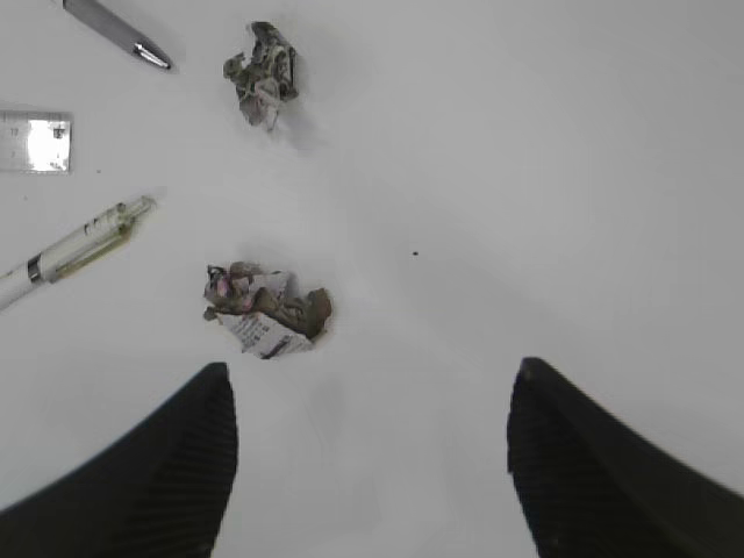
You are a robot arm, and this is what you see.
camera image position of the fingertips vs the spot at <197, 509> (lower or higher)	higher
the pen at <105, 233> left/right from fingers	left 11.6 centimetres
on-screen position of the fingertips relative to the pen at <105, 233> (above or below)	below
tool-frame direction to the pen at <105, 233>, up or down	down
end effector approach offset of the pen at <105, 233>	14.4 centimetres
